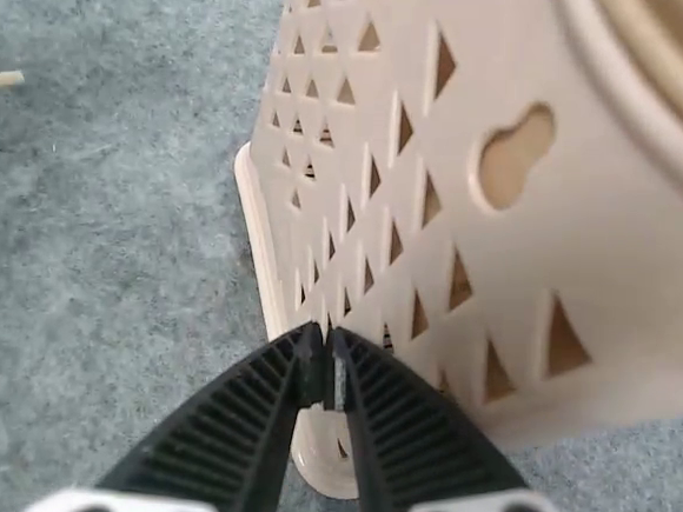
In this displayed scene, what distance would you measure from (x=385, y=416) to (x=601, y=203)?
53 mm

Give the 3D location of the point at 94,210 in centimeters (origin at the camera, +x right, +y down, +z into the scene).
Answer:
(-9.1, -1.7, 20.2)

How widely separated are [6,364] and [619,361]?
17.6cm

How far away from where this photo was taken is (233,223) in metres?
0.21

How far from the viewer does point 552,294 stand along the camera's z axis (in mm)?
74

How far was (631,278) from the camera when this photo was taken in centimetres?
6.5

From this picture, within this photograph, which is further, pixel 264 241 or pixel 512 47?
pixel 264 241

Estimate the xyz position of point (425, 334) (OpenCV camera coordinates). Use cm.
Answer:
(1.7, 1.6, 10.5)

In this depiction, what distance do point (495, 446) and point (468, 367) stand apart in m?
0.01

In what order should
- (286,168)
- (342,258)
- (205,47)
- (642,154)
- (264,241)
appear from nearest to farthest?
(642,154) < (342,258) < (286,168) < (264,241) < (205,47)

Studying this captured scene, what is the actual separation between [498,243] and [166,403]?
0.446 ft

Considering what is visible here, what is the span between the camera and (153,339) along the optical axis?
7.31 inches

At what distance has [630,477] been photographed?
20.3cm

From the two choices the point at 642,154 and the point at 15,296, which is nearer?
the point at 642,154

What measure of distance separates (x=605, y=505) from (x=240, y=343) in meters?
0.15

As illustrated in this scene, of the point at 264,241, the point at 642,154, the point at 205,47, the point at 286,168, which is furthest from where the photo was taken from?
the point at 205,47

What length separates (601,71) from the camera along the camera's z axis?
0.06 m

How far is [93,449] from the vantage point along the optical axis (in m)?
0.17

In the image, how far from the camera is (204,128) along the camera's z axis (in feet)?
0.76

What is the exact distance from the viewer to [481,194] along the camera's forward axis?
8.3cm

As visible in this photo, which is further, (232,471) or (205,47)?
(205,47)

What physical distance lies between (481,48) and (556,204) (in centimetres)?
2.6

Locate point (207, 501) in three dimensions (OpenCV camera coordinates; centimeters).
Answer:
(-1.9, 3.6, 7.9)
